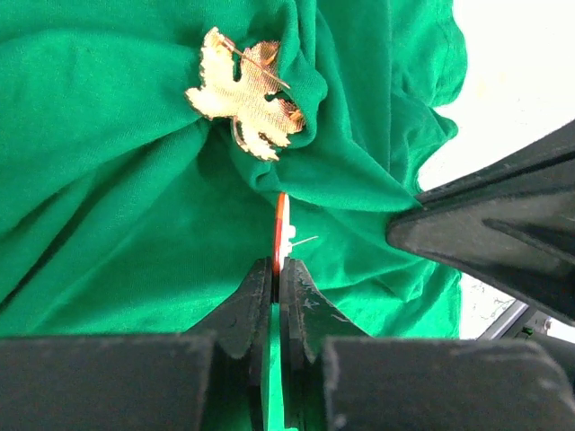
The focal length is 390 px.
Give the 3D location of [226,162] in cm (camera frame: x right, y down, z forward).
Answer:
(-2.5, -2.2, 15.7)

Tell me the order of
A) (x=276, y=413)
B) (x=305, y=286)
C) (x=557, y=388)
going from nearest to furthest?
(x=557, y=388) < (x=305, y=286) < (x=276, y=413)

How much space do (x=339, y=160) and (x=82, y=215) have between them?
0.092 meters

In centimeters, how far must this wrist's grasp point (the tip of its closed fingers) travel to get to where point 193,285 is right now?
3.6

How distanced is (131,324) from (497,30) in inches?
14.20

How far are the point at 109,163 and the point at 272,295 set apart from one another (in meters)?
0.072

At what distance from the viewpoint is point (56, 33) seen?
0.111 m

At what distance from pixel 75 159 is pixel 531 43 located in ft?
1.421

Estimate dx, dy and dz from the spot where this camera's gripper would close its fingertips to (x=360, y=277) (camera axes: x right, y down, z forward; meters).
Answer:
(0.039, 0.011, 0.046)

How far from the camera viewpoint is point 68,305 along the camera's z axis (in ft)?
0.417

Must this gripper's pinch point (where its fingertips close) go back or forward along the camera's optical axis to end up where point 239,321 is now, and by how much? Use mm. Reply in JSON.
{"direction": "back", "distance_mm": 65}

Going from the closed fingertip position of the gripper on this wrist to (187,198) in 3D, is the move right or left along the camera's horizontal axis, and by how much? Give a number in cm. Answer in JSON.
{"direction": "left", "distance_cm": 3.7}

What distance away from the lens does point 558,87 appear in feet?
1.478

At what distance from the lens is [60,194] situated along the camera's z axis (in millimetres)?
122

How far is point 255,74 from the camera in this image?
0.134 m

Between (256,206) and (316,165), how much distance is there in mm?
37

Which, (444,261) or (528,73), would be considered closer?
(444,261)

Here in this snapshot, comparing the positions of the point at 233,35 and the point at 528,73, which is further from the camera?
the point at 528,73

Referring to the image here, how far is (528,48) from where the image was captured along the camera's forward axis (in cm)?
37.8

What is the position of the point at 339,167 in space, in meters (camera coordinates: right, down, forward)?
(0.019, -0.018, 0.144)

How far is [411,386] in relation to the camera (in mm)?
30

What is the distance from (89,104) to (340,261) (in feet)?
0.410

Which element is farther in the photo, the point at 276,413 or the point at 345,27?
the point at 276,413

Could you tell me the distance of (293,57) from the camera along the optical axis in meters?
0.139

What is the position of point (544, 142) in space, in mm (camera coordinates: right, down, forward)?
(89, -25, 133)

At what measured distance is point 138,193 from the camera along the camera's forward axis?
0.442 ft

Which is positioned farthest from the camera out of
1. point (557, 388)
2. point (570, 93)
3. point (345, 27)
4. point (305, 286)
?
point (570, 93)
